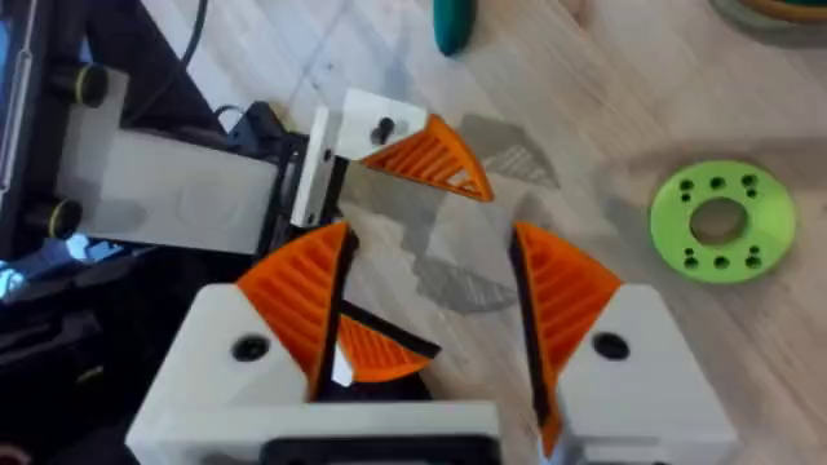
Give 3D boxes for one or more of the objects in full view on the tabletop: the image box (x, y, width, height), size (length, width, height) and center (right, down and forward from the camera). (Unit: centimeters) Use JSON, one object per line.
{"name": "green plastic ring", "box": [650, 161, 146, 122], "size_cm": [8.7, 8.6, 2.0], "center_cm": [22.3, -0.8, 34.4]}

